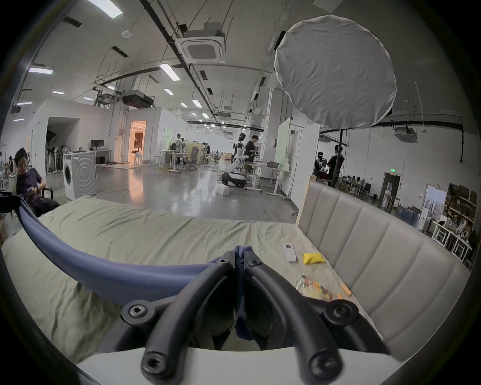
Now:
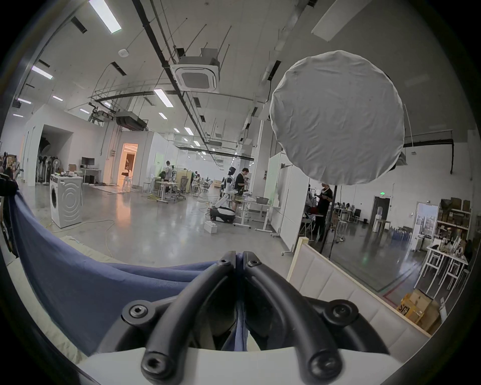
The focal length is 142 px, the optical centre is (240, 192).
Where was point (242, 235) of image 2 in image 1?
[254, 198]
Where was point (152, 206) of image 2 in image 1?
[165, 176]
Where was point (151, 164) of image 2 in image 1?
[161, 138]
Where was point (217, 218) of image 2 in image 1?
[229, 183]
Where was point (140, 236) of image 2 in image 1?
[154, 200]
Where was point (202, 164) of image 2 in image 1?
[211, 138]
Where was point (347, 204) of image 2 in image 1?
[357, 178]
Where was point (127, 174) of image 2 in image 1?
[137, 151]
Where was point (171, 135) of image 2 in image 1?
[179, 111]
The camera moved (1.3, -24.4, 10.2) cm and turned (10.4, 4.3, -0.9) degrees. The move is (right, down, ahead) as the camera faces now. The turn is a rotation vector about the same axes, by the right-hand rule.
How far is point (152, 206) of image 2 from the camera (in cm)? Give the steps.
Match in image 1: (165, 176)
Lens distortion: too large to triangulate
Estimated depth ≈ 402.6 cm
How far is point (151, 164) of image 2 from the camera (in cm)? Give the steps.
Match in image 1: (161, 138)
Lens distortion: too large to triangulate
Estimated depth ≈ 622.1 cm
